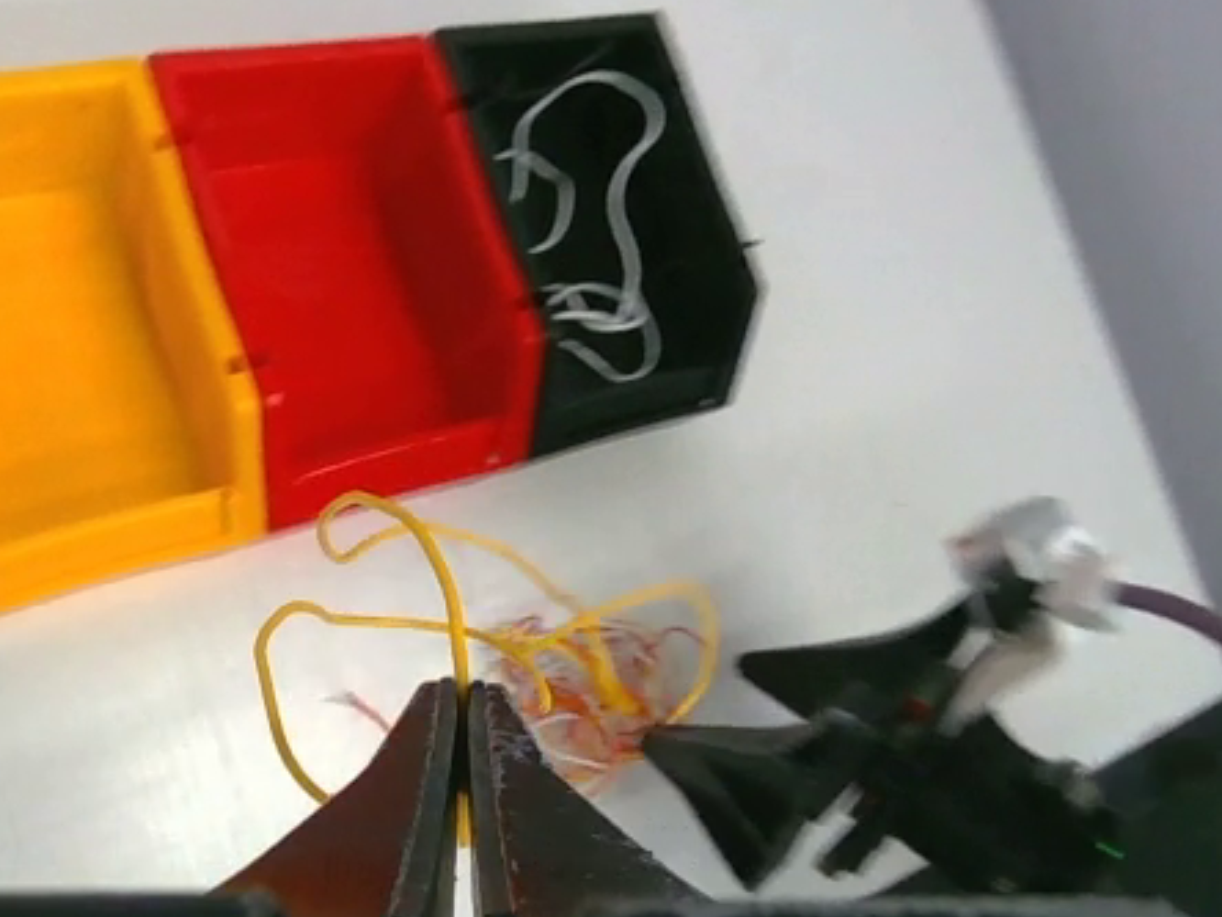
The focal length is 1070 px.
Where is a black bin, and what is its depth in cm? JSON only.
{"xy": [648, 312], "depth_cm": 53.0}
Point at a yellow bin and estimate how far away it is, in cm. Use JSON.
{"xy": [67, 403], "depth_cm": 43.9}
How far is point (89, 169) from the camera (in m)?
0.433
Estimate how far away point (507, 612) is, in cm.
50.0
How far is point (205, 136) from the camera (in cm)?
44.4
